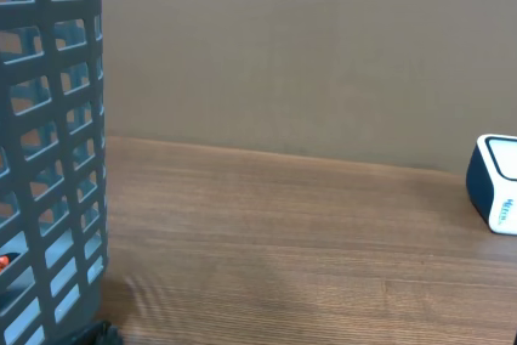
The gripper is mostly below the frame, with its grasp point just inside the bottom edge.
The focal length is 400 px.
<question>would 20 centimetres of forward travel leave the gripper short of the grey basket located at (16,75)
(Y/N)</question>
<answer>N</answer>
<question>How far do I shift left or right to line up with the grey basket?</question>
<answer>12.8 centimetres left, roughly.</answer>
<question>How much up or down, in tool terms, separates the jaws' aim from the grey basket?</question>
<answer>Around 4.7 centimetres up, I think.</answer>
